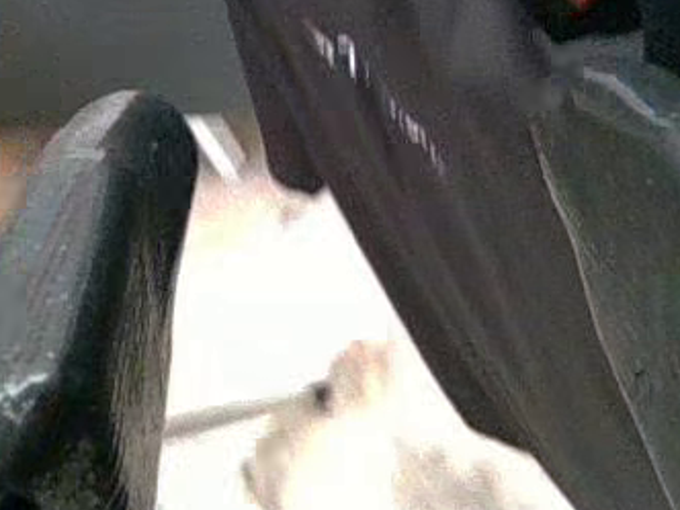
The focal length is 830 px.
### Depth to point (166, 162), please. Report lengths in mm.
81 millimeters

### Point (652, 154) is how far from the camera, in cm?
7.5 centimeters

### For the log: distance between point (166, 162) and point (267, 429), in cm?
93.7 centimeters

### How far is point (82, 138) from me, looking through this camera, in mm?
75 millimeters

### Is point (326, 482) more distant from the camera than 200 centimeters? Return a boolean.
false

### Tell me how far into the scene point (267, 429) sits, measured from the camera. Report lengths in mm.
991 millimeters

